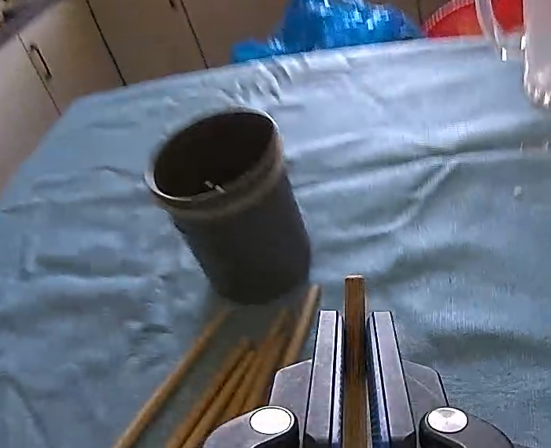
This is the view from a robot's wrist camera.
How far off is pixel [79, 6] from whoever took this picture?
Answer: ~57.6 in.
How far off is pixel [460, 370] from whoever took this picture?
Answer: ~9.6 in.
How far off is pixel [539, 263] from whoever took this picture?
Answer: ~10.7 in.
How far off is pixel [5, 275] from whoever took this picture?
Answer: ~16.7 in.
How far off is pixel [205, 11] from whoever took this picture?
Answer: ~57.2 in.
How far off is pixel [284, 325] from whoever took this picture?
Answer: ~11.8 in.
